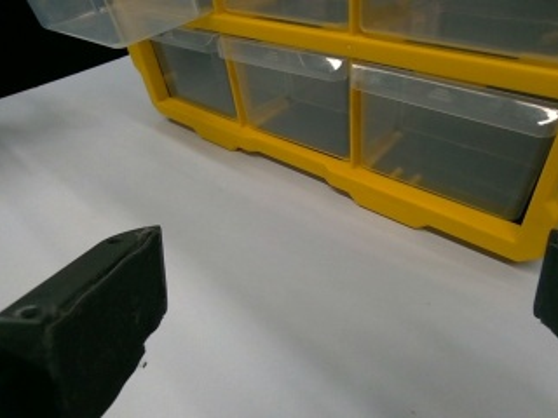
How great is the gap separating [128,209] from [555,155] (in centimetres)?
29.7

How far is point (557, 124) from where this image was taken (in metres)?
0.166

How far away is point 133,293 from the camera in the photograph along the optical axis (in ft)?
0.263

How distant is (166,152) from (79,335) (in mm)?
336

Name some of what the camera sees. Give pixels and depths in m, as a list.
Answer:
- open drawer [112,20]: 0.247 m

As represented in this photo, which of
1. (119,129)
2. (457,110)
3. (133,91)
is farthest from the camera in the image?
(133,91)

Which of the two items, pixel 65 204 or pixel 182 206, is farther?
pixel 65 204

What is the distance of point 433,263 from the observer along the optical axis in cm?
23.5

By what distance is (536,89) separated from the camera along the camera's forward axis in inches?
6.55

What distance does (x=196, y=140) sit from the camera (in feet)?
1.290

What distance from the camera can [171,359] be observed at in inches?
8.38

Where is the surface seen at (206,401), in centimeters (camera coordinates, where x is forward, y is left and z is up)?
(19.2, 3.6, -9.6)

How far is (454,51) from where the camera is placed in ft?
0.618

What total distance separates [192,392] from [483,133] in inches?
8.18

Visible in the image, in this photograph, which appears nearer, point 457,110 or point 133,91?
point 457,110

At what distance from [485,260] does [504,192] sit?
46 millimetres

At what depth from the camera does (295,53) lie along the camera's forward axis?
0.825 ft

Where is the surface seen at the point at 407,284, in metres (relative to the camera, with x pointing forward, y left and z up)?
(0.226, -0.079, -0.046)
